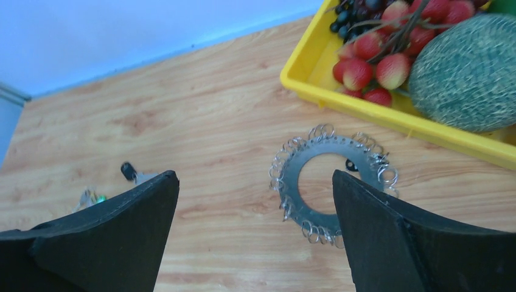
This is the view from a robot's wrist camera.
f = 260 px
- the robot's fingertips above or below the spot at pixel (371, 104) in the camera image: Below
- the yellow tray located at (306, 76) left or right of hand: Right
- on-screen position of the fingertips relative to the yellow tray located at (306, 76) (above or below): Below
